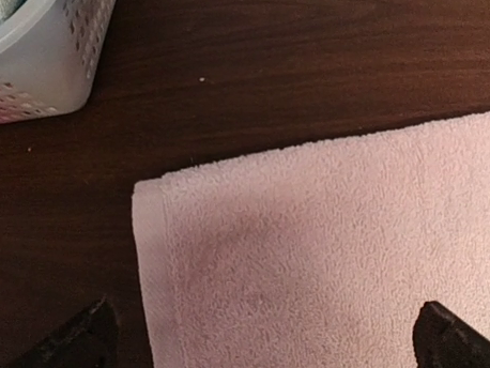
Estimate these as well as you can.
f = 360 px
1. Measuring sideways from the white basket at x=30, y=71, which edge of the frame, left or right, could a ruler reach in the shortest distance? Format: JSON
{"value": "left"}
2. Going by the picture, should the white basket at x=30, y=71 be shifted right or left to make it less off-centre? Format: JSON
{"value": "right"}
